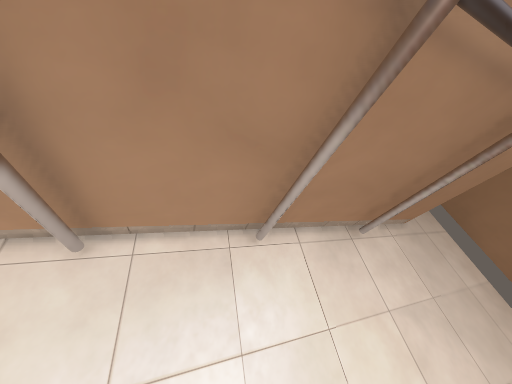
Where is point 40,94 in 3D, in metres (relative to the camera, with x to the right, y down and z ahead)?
(-0.338, -0.153, 0.290)

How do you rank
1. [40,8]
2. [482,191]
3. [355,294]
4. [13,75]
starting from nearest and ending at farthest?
[40,8], [13,75], [355,294], [482,191]

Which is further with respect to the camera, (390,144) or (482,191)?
(482,191)

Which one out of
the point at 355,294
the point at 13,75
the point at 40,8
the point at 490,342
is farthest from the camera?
the point at 490,342

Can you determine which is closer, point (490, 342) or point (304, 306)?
point (304, 306)

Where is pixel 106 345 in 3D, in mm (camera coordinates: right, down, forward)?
(-398, 409, 493)

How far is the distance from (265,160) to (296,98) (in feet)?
0.573

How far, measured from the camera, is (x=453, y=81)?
1.377 feet

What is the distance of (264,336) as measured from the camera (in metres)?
0.616

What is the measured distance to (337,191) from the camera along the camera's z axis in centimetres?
72.2

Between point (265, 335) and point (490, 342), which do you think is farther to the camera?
point (490, 342)

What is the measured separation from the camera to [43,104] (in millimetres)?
302

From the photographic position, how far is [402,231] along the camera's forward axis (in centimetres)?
119.5

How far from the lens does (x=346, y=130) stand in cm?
37.4

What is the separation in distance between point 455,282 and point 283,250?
1078mm

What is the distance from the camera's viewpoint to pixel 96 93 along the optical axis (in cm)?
30.4

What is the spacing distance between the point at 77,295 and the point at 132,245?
0.181 m

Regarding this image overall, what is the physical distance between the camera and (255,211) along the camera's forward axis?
0.723m

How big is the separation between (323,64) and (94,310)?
32.86 inches

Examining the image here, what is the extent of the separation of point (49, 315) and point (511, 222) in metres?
2.389

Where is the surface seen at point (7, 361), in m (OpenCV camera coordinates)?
(-0.576, 0.393, 0.429)

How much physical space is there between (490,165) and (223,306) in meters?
1.244

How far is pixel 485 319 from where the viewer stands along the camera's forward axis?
96.6cm
